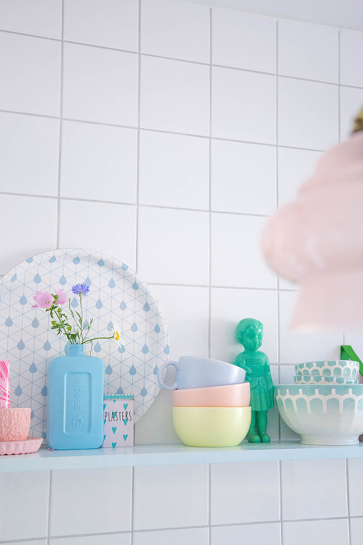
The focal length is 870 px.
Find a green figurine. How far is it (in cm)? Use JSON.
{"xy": [256, 376], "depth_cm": 170.3}
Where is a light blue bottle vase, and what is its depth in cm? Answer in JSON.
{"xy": [75, 401], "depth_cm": 154.8}
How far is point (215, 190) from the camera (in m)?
1.811
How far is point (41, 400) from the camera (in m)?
1.613
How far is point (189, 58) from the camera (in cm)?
183.1
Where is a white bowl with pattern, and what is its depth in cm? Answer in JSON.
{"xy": [329, 368], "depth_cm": 167.1}
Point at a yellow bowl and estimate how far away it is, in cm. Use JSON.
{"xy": [211, 425], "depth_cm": 157.1}
